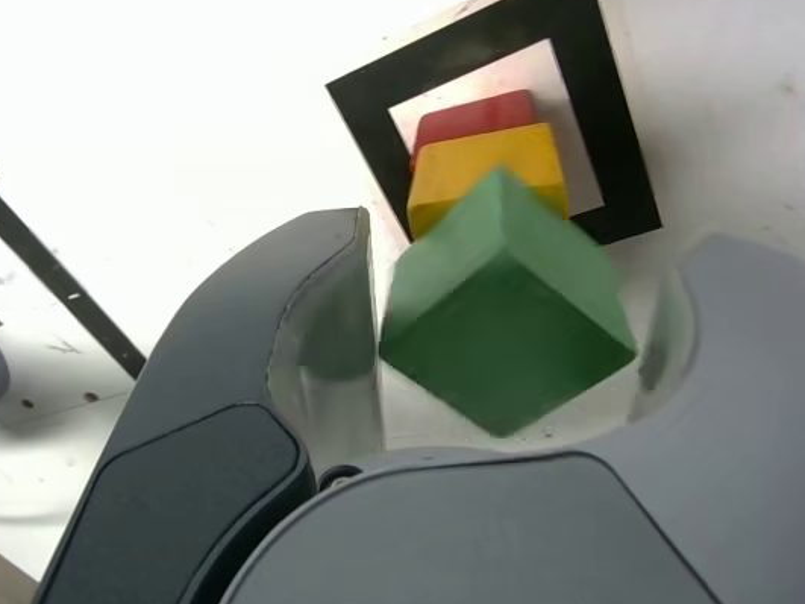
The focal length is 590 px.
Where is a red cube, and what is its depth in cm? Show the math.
Position in the image: (475, 119)
Endpoints: (415, 139), (533, 101)
Span in pixels = sqrt((533 - 415)^2 + (139 - 101)^2) = 124 px
Actual span ≈ 4.3 cm
Distance from the camera = focal length * actual span / span in pixels = 590 * 4.3 / 124 = 20.5 cm
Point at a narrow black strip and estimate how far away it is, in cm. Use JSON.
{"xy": [35, 260], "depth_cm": 29.9}
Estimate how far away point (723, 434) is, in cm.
6.1
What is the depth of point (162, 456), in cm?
7.0
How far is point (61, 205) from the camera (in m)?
0.276
